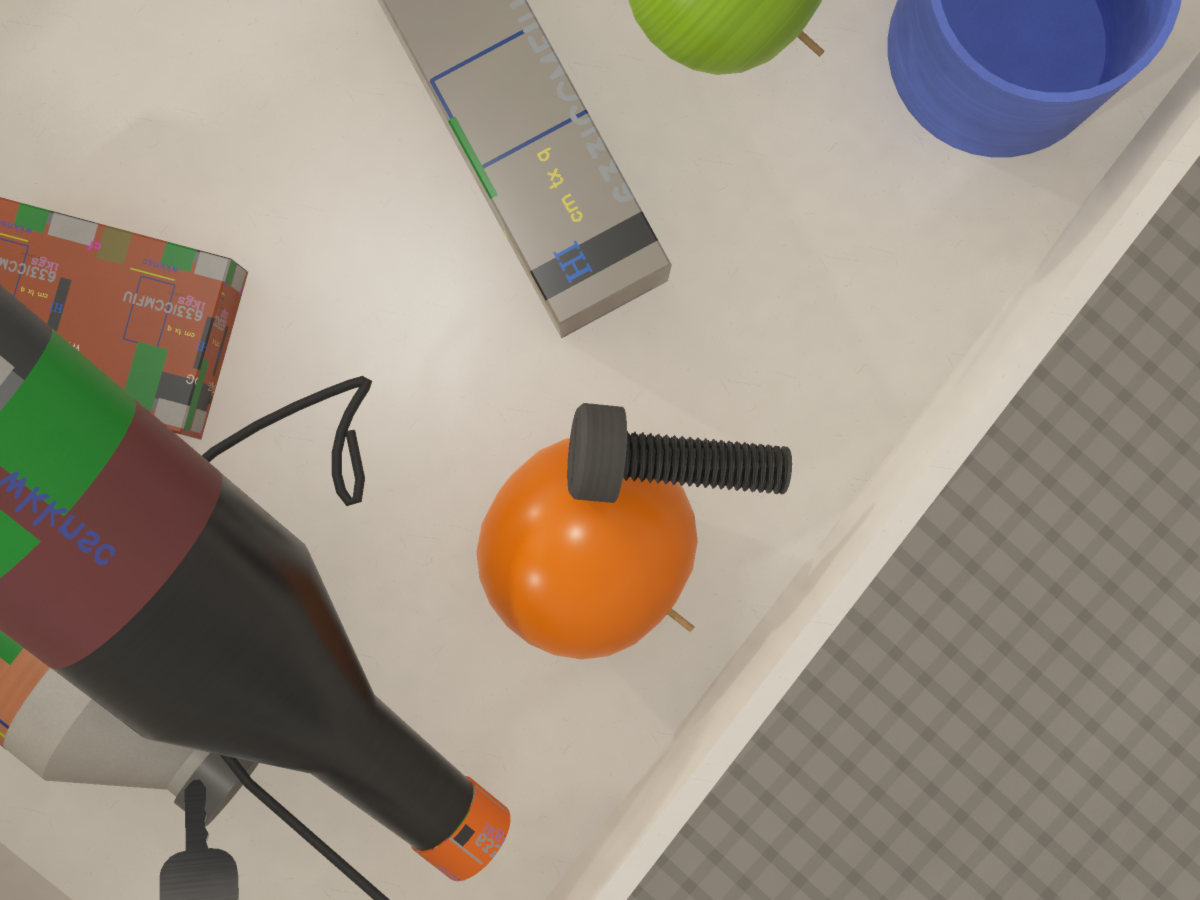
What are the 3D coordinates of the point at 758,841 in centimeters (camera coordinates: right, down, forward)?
(5.7, 14.0, 62.6)

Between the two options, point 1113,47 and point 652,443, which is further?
point 1113,47

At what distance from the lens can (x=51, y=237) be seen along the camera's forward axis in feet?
1.98

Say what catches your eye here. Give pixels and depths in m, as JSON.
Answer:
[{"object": "bolt", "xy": [663, 459], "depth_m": 0.545}]

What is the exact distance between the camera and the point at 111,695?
1.670 ft

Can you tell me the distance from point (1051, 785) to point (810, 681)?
9.4cm

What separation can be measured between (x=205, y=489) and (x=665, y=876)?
228 mm

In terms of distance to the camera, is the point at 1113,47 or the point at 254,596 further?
the point at 1113,47

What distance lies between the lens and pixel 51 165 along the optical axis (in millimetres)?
636

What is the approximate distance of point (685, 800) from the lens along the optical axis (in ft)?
1.67

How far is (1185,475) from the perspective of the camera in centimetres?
63.3

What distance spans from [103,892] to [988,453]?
353 millimetres

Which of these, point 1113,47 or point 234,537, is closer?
point 234,537

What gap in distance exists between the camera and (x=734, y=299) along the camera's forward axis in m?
0.63

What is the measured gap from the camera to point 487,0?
600 mm

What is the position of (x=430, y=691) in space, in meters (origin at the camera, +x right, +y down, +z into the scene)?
(-0.061, 0.086, 0.626)

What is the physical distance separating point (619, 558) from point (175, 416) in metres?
0.17

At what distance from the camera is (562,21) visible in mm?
639
